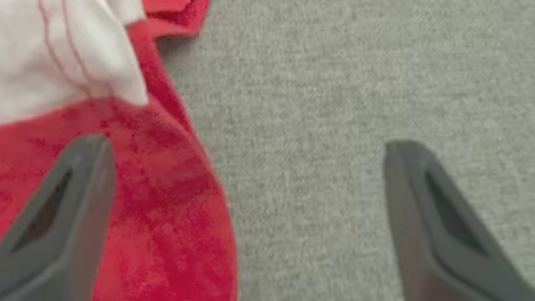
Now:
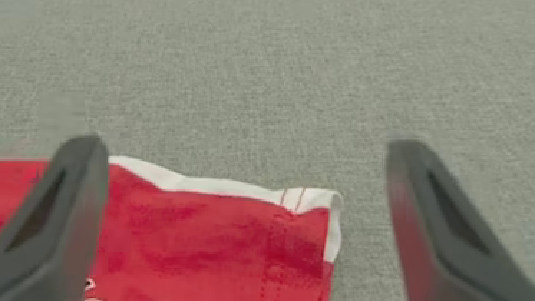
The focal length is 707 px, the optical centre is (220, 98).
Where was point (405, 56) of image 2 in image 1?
out of view
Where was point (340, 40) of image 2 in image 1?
out of view
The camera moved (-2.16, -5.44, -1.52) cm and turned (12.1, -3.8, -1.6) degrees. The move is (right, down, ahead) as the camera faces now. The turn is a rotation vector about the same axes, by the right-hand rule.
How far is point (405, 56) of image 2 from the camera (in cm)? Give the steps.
Same point in image 1: out of view, so can't triangulate
Depth ≈ 34.9 cm
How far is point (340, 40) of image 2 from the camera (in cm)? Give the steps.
Same point in image 1: out of view, so can't triangulate
Depth ≈ 36.6 cm
